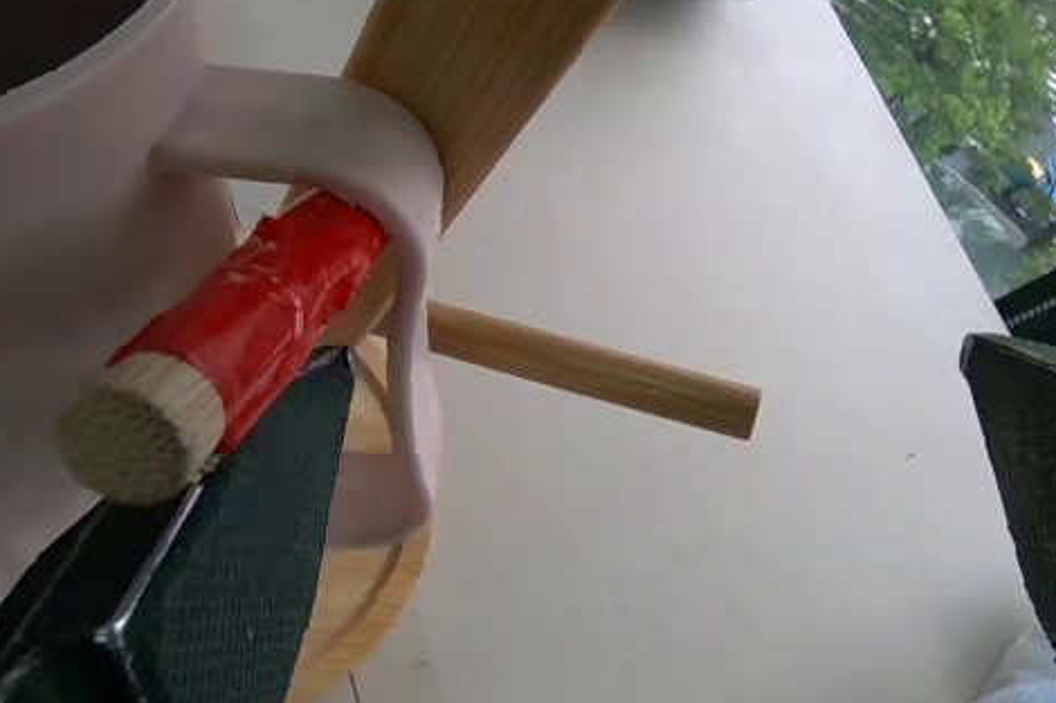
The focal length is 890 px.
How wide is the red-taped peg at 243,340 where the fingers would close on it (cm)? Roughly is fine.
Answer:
1 cm
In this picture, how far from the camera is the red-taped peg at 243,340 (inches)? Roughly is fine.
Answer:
3 in
